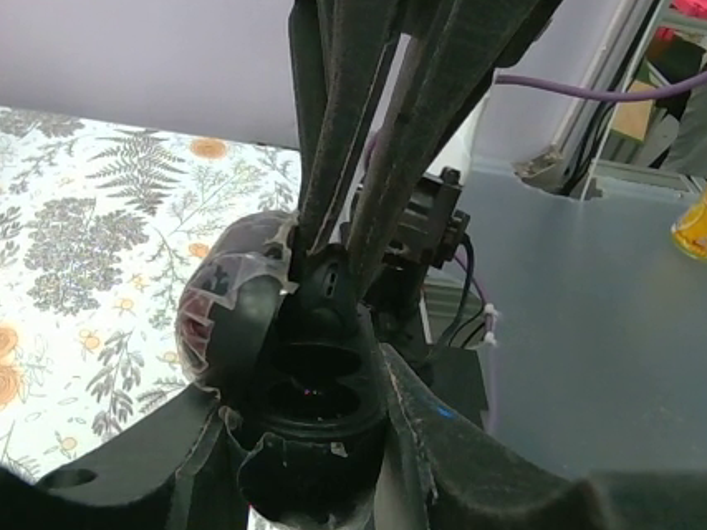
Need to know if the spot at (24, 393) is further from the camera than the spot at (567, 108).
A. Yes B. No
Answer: B.
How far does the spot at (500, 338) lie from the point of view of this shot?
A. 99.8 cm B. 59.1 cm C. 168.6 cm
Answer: B.
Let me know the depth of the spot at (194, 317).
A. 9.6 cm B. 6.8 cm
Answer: A.
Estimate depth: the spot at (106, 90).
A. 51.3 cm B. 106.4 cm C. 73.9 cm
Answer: C.
